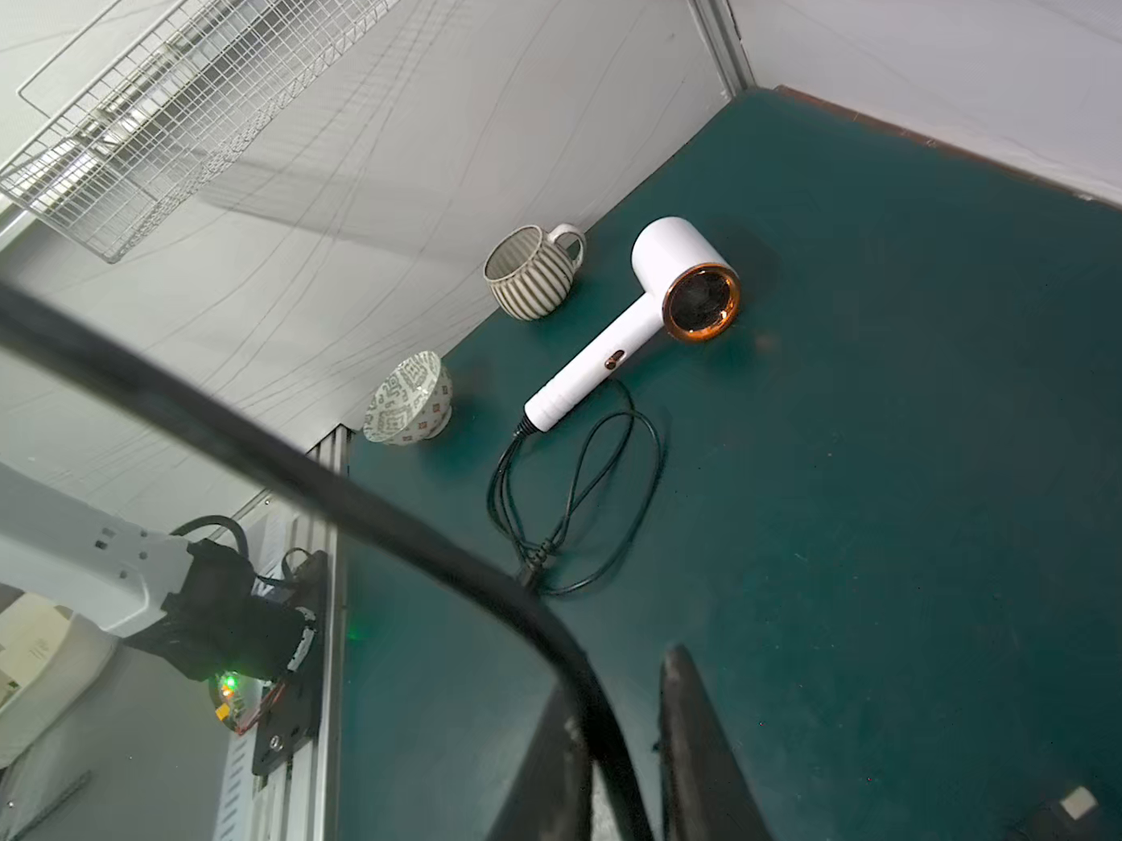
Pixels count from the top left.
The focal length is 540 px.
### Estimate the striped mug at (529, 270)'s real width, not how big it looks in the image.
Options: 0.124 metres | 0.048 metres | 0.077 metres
0.124 metres

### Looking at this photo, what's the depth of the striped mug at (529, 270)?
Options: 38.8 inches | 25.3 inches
25.3 inches

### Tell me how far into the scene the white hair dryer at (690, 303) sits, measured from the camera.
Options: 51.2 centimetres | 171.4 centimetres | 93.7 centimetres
51.2 centimetres

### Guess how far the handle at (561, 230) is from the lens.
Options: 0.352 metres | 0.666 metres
0.666 metres

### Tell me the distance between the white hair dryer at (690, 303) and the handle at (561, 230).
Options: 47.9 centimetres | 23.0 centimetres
23.0 centimetres

